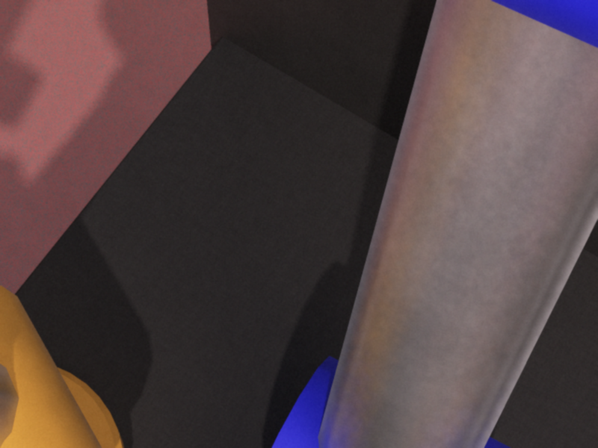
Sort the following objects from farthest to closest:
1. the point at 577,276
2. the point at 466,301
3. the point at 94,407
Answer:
the point at 577,276 → the point at 94,407 → the point at 466,301

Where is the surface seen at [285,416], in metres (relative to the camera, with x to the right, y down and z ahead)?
(-0.009, 0.123, 0.903)

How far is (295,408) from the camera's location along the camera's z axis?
2.468ft

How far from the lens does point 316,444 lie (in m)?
0.74

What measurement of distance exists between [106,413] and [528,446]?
26.6 centimetres

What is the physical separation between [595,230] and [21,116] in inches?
50.53

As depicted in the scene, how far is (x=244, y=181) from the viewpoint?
0.97 meters

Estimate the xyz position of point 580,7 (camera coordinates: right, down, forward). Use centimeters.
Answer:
(7.9, -6.1, 39.7)

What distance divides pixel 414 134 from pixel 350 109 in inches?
18.89

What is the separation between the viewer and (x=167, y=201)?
96.3cm

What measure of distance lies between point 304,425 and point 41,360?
0.480 feet

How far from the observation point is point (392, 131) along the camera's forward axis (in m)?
0.98

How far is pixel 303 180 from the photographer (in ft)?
3.18

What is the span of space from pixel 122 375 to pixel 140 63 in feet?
4.01

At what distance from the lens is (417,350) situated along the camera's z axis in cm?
59.0

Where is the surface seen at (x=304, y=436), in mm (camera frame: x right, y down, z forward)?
(3, 112, 746)

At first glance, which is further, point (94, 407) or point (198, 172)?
point (198, 172)

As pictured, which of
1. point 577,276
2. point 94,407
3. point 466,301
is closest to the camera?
point 466,301

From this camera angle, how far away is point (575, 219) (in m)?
0.51

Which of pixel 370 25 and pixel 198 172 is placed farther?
pixel 198 172

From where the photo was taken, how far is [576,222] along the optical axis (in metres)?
0.51

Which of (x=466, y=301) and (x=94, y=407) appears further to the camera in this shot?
(x=94, y=407)

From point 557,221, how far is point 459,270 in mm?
46
